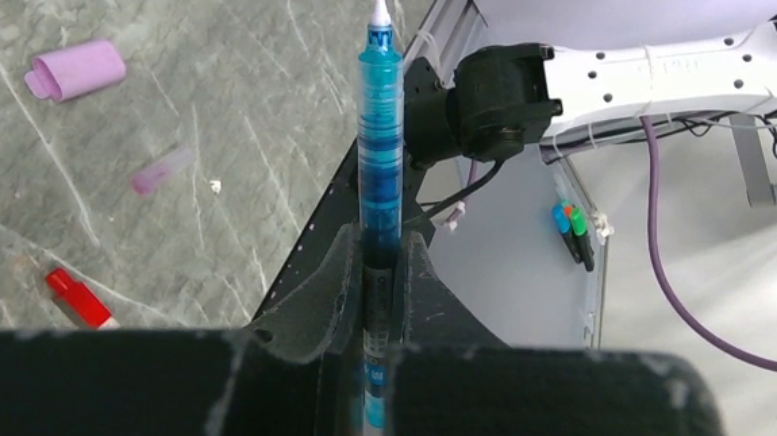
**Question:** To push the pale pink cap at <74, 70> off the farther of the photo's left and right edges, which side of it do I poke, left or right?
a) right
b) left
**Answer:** b

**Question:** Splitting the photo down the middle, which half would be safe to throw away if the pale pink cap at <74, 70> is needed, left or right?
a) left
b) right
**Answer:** b

